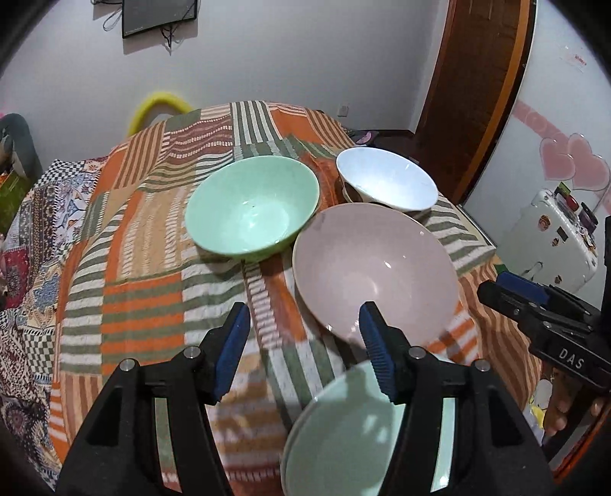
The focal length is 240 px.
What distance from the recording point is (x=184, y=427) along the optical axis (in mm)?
41

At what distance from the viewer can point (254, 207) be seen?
27.6 centimetres

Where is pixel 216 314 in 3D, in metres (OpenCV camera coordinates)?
(-0.085, 0.064, 0.205)

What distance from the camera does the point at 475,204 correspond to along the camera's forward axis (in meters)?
1.079

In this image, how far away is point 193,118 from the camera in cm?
52.2

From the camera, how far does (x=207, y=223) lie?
0.236 metres

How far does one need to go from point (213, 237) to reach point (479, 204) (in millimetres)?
1378

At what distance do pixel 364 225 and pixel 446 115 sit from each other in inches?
79.39

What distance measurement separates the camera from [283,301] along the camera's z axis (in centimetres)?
20.6

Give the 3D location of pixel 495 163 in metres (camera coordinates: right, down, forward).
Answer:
(0.991, -0.437, 0.877)

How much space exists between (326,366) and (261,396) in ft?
0.194

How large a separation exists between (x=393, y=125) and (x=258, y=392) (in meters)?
2.297

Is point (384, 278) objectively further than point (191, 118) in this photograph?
No

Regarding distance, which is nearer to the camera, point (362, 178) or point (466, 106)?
point (362, 178)

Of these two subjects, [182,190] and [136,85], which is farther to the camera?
[136,85]

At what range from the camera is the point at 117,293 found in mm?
206

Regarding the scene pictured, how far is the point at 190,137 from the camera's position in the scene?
0.475 m

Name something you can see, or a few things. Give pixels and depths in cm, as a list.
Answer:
- pink bowl (376, 267): 24.0 cm
- green bowl (252, 208): 27.6 cm
- striped patchwork cloth (145, 298): 20.9 cm
- mint plates (344, 439): 13.9 cm
- white bowl (388, 183): 33.1 cm
